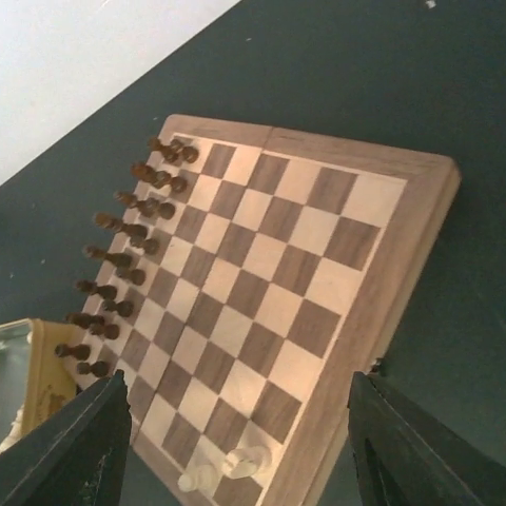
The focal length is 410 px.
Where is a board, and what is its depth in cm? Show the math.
Position in the image: (297, 239)
Opposite edges: (162, 479), (314, 135)
Size in pixels = √((314 − 162)² + (479 − 135)²) = 376 px
True size ≈ 28.5 cm
Distance = focal length × true size / size in pixels = 410 × 28.5 / 376 = 31.1 cm
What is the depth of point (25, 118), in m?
0.623
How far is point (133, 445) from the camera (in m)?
0.340
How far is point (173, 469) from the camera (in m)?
0.309
